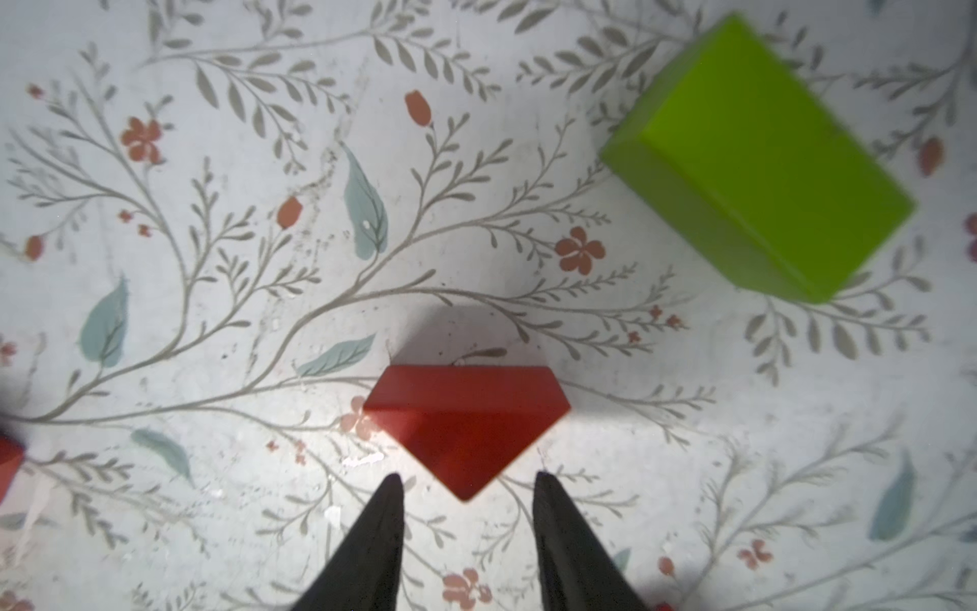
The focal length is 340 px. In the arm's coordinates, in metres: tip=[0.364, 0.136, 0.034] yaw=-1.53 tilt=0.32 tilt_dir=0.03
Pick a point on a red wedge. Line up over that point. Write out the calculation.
Red wedge: at (465, 429)
Going straight down, the gripper lands at: (475, 495)
Gap right in the image ≈ -0.002 m
Gap up in the image ≈ 0.020 m
Image right, in the arm's axes = (cos(yaw), sin(yaw)) = (cos(-1.53), sin(-1.53)) = (0.041, -0.999)
Image up, in the arm's axes = (-sin(yaw), cos(yaw)) = (0.999, 0.041)
Move = gap right · image right + gap up · image up = -0.002 · (0.041, -0.999) + 0.020 · (0.999, 0.041) = (0.020, 0.003) m
New position = tip + move = (0.364, 0.136) + (0.020, 0.003) = (0.384, 0.139) m
Distance to move = √(0.020² + 0.003²) = 0.02022 m
Already lined up (within 0.02 m)? 0.02022 ≥ 0.02, so no
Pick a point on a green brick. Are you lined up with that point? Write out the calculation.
Green brick: at (756, 158)
Going straight down, the gripper lands at: (475, 495)
Gap right in the image ≈ 0.065 m
Gap up in the image ≈ 0.083 m
Image right, in the arm's axes = (cos(yaw), sin(yaw)) = (cos(-1.53), sin(-1.53)) = (0.041, -0.999)
Image up, in the arm's axes = (-sin(yaw), cos(yaw)) = (0.999, 0.041)
Move = gap right · image right + gap up · image up = 0.065 · (0.041, -0.999) + 0.083 · (0.999, 0.041) = (0.086, -0.062) m
New position = tip + move = (0.364, 0.136) + (0.086, -0.062) = (0.450, 0.074) m
Distance to move = √(0.086² + (-0.062)²) = 0.106 m
Lined up (within 0.02 m)? 0.106 ≥ 0.02, so no
